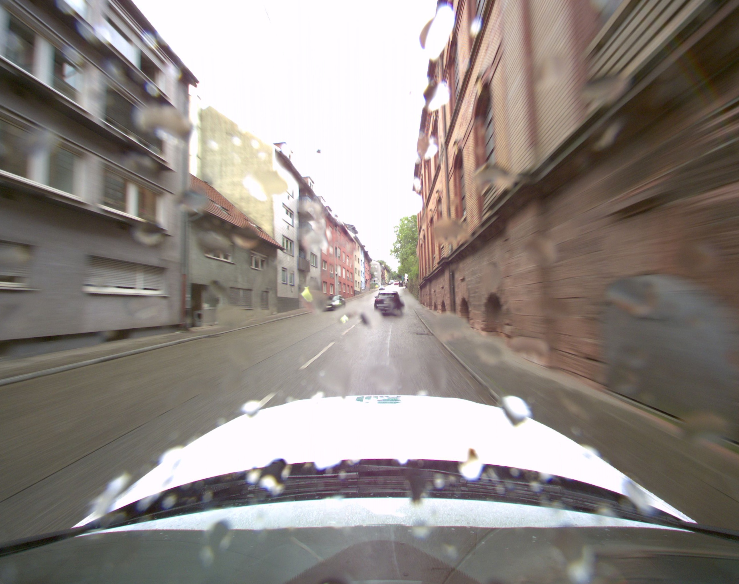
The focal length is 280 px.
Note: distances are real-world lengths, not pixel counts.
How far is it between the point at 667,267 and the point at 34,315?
42.3 ft

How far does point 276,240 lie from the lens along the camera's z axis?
22.1m

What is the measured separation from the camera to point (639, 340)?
3.12 metres

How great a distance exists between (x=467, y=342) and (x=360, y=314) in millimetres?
10672

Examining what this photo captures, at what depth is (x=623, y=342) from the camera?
3.33m

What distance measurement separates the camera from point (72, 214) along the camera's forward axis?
8291 mm

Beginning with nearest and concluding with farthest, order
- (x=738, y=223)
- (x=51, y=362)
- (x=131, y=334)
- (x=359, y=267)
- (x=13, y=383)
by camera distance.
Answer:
(x=738, y=223), (x=13, y=383), (x=51, y=362), (x=131, y=334), (x=359, y=267)

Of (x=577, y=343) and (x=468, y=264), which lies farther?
(x=468, y=264)

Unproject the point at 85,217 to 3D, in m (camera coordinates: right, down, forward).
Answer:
(-9.02, -2.24, 8.63)

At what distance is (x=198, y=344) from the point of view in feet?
29.9

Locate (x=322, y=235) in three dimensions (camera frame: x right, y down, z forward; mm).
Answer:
(-6600, -6857, 34754)

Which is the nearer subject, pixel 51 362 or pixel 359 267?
pixel 51 362

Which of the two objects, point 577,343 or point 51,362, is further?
point 51,362

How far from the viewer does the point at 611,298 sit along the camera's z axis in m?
3.51

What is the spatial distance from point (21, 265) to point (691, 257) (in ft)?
43.2

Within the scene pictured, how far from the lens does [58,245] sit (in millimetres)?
7897

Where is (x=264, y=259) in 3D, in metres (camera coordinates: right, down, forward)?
(-8.15, -2.27, 20.48)

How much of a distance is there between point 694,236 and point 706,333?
85cm

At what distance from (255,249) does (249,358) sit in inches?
536

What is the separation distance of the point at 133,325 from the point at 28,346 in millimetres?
2853

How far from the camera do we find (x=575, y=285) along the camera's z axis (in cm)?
418

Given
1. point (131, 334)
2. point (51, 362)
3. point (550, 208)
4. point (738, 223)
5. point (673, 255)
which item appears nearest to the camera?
point (738, 223)

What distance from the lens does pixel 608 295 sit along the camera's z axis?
353 centimetres
